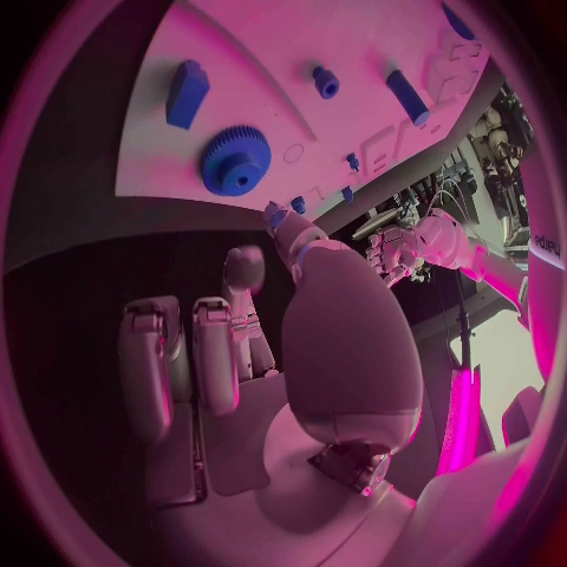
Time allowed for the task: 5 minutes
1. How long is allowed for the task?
5 minutes
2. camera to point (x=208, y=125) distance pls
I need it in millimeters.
82 millimetres, roughly.
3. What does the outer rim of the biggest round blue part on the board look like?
Its rim is lined with many small, evenly spaced teeth.
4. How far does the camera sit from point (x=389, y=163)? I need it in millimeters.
229 millimetres, roughly.
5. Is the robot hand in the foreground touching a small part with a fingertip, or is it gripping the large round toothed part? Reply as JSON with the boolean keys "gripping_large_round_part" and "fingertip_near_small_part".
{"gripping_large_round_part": false, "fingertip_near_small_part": true}
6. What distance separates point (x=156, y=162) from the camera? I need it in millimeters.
Maybe 83 millimetres.
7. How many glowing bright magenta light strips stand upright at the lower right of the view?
Just one
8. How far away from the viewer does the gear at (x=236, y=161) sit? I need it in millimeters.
103 millimetres or so.
